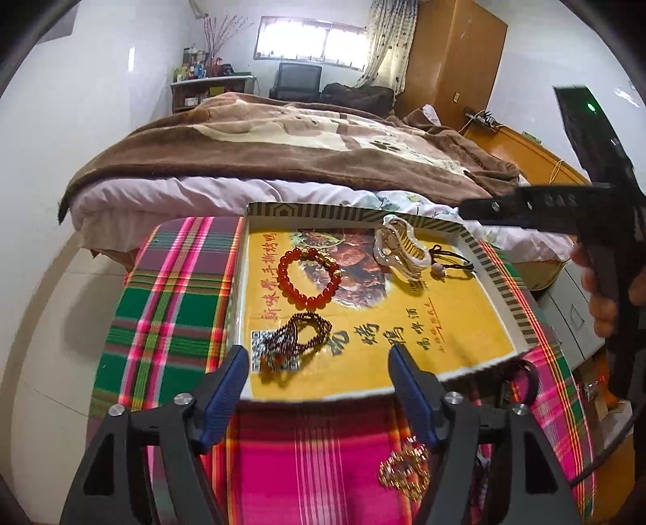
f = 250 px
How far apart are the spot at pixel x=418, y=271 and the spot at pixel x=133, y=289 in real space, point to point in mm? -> 310 millimetres
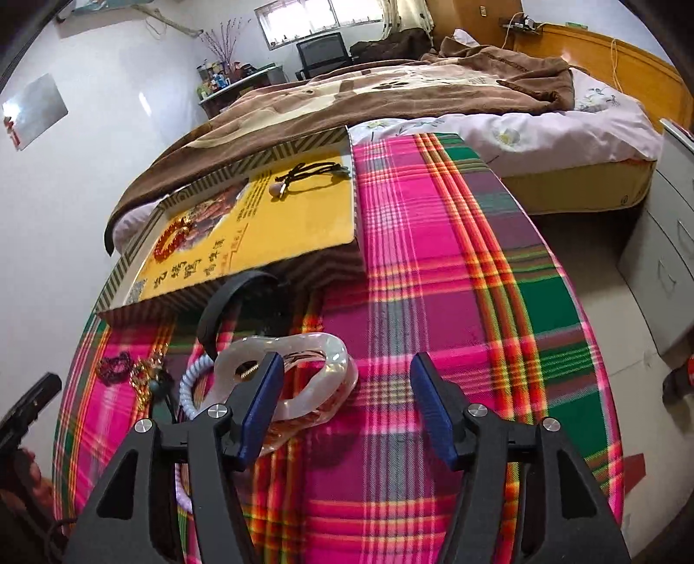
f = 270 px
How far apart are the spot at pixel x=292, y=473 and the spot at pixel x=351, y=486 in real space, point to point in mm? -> 32 millimetres
